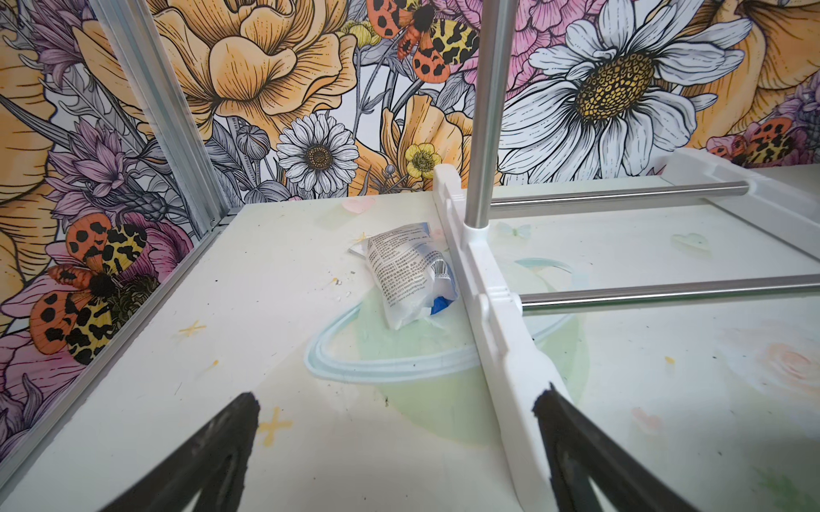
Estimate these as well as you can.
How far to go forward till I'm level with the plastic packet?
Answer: 16.8 cm
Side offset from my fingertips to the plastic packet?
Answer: right 0.9 cm
